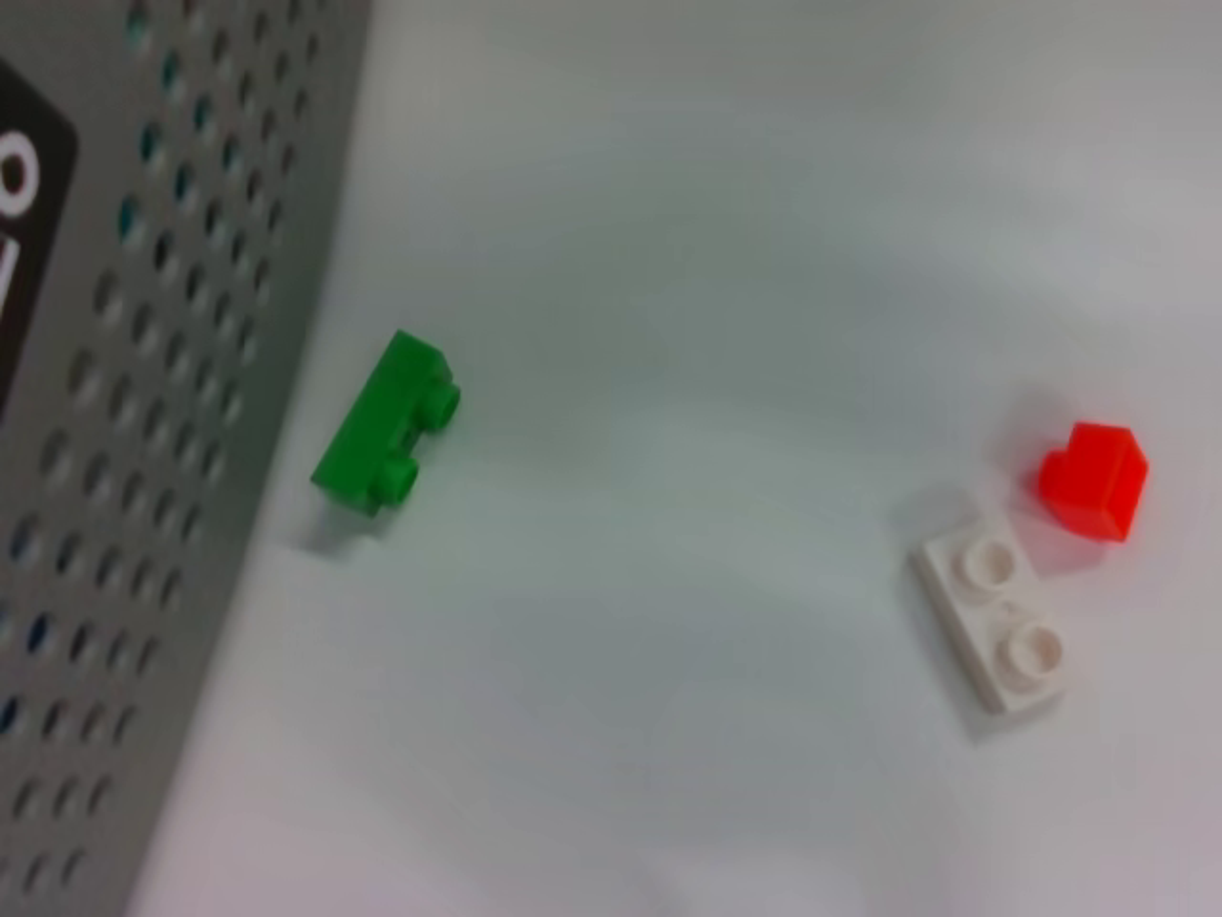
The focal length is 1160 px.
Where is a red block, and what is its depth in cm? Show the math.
Position in the image: (1093, 478)
Edge pixels: (1075, 531), (1107, 427)
Apparent size = sqrt((1107 - 1075)^2 + (531 - 427)^2) = 109 px
Actual size: about 2.0 cm
Distance = focal length * actual size / apparent size = 1160 * 2.0 / 109 = 21.3 cm
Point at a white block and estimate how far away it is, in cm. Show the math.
Position in the image: (978, 574)
Edge pixels: (954, 530), (1040, 701)
Apparent size = sqrt((1040 - 954)^2 + (701 - 530)^2) = 191 px
Actual size: about 3.1 cm
Distance = focal length * actual size / apparent size = 1160 * 3.1 / 191 = 18.8 cm
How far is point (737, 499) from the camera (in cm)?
21.5
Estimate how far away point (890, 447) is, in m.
0.217
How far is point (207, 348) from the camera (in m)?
0.171
